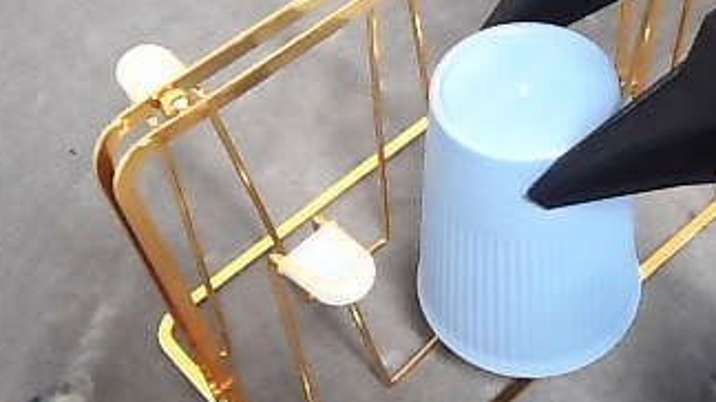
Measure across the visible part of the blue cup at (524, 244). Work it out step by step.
Physical size: about 11.9 cm
Edge pixels: (500, 27), (540, 376)
Size in pixels = sqrt((540 - 500)^2 + (376 - 27)^2) = 351 px
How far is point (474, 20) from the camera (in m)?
0.521
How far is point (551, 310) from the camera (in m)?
0.320
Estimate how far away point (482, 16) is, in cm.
52.3
